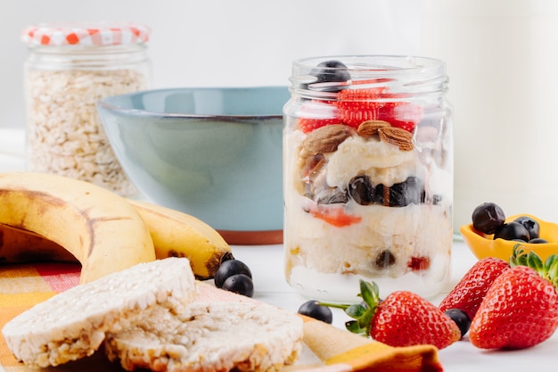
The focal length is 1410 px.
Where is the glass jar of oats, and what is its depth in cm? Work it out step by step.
Pixel: (367, 177)
Endpoints: (358, 300), (371, 55)
Size in pixels = sqrt((371 - 358)^2 + (300 - 55)^2) = 245 px
Physical size ≈ 11.2 cm
Depth = focal length * physical size / size in pixels = 1410 * 11.2 / 245 = 64.5 cm
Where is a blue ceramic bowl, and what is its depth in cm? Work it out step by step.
Pixel: (206, 154)
Endpoints: (102, 99), (281, 194)
Size in pixels = sqrt((281 - 102)^2 + (194 - 99)^2) = 203 px
Physical size ≈ 11.2 cm
Depth = focal length * physical size / size in pixels = 1410 * 11.2 / 203 = 77.8 cm
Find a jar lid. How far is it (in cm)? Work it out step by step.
Pixel: (85, 34)
Endpoints: (21, 35), (150, 32)
Size in pixels = sqrt((150 - 21)^2 + (35 - 32)^2) = 129 px
Physical size ≈ 8.0 cm
Depth = focal length * physical size / size in pixels = 1410 * 8.0 / 129 = 87.4 cm
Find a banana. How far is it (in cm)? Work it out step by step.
Pixel: (184, 238)
Endpoints: (128, 201), (220, 262)
Size in pixels = sqrt((220 - 128)^2 + (262 - 201)^2) = 110 px
Physical size ≈ 5.5 cm
Depth = focal length * physical size / size in pixels = 1410 * 5.5 / 110 = 70.5 cm
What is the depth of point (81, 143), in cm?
87.0
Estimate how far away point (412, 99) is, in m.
0.648
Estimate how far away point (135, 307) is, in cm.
55.3
